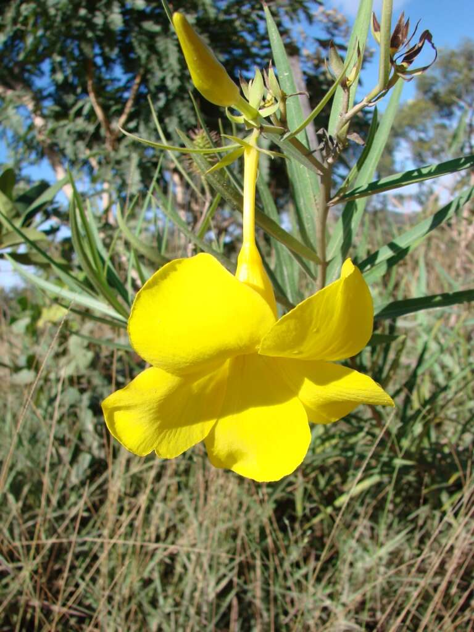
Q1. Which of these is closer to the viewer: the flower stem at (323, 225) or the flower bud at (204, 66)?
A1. The nearer one is the flower bud.

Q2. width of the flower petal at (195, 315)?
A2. 3 cm, roughly.

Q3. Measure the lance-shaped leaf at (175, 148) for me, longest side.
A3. Approximately 3 cm.

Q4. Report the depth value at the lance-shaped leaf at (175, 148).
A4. The depth is 16 cm.

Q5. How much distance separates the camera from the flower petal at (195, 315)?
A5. Looks like 15 cm.

